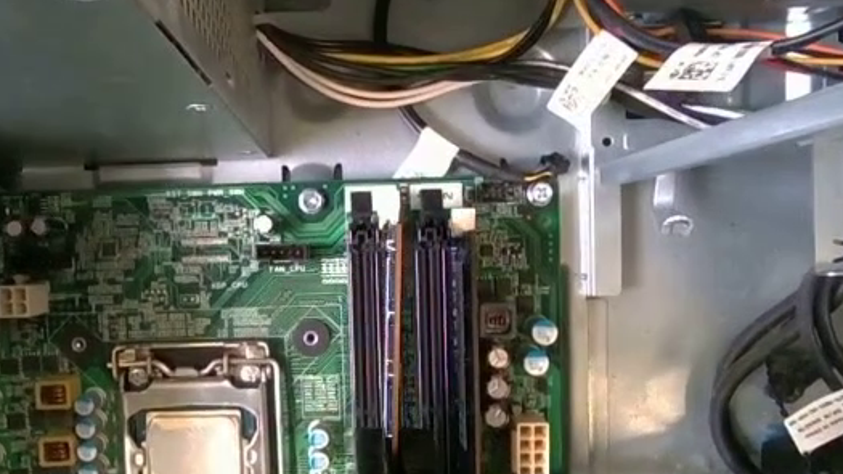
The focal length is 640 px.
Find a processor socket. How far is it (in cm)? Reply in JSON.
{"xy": [203, 405], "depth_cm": 20.0}
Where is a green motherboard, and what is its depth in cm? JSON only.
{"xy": [28, 338], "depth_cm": 20.4}
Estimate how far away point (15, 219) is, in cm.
20.2
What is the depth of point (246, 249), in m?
0.202
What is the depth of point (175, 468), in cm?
20.1
